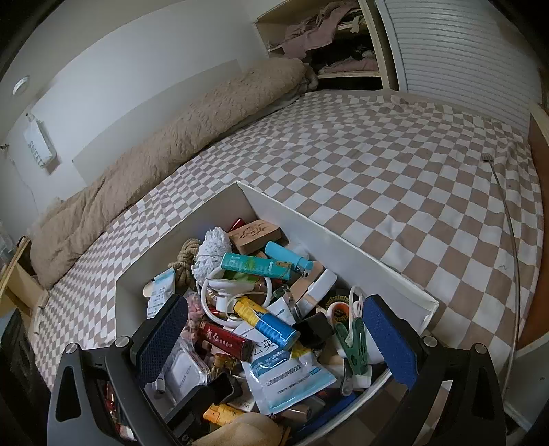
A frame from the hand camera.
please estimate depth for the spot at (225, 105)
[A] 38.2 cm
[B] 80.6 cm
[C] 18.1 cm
[B]
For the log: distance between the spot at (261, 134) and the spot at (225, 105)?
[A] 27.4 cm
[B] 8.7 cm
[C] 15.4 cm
[A]
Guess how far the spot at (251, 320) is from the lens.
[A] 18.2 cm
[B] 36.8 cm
[A]
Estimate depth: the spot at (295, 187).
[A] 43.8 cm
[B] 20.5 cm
[A]
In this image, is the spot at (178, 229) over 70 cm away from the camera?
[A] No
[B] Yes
[A]
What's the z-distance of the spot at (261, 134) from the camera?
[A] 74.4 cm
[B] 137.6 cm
[A]
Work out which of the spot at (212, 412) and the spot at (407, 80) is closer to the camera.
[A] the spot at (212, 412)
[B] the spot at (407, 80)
[A]
